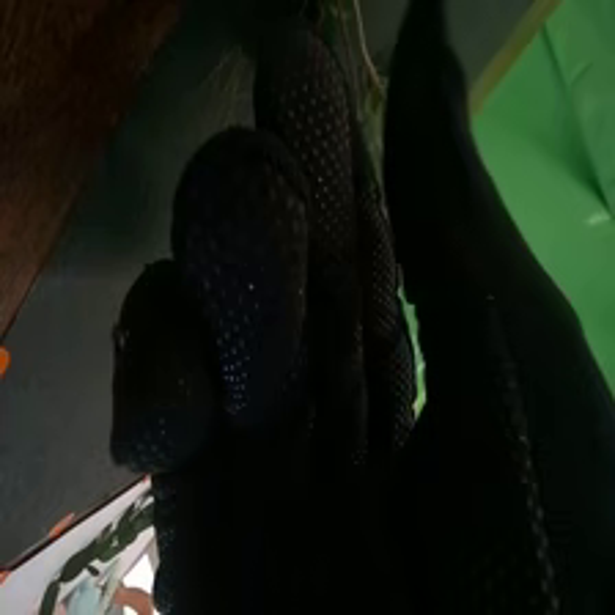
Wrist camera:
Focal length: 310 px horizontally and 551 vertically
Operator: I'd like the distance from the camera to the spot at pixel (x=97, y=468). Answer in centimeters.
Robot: 19.2
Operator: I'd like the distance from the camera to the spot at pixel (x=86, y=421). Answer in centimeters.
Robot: 15.5
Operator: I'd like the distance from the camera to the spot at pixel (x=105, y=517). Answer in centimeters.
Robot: 24.9
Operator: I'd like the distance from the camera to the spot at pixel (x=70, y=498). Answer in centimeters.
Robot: 18.9
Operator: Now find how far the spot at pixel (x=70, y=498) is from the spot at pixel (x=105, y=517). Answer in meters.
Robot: 0.070
